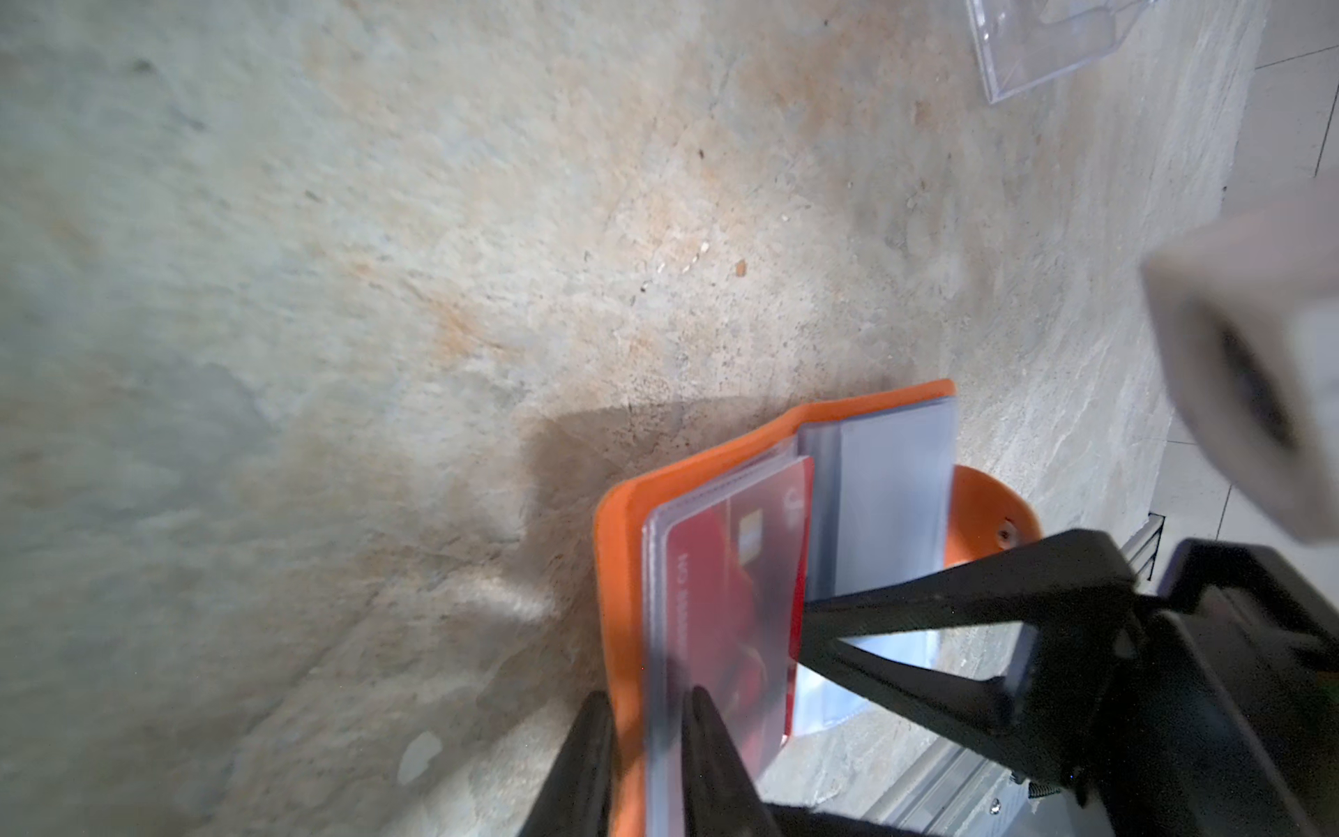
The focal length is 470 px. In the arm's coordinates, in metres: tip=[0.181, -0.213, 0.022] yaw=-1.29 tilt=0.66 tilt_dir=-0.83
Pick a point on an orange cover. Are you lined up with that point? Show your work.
Orange cover: at (992, 521)
Going straight down, the gripper lands at: (641, 716)
Error right in the picture ≈ 0.137 m
Error up in the picture ≈ 0.014 m
Picture right, in the arm's axes = (cos(yaw), sin(yaw)) = (cos(-1.29), sin(-1.29)) = (0.277, -0.961)
Picture up, in the arm's axes = (-sin(yaw), cos(yaw)) = (0.961, 0.277)
Move = error right · picture right + error up · picture up = 0.137 · (0.277, -0.961) + 0.014 · (0.961, 0.277) = (0.051, -0.128) m
New position = tip + move = (0.181, -0.213) + (0.051, -0.128) = (0.232, -0.341) m
Distance to move = √(0.051² + (-0.128)²) = 0.138 m
Lined up (within 0.02 m)? 0.138 ≥ 0.02, so no
